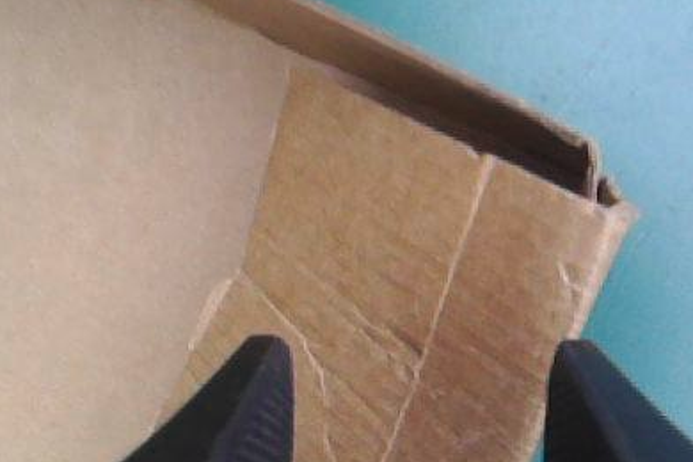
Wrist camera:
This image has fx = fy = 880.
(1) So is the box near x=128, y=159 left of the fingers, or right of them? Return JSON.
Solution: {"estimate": "left"}
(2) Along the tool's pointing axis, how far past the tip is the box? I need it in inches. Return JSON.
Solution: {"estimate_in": 6.8}
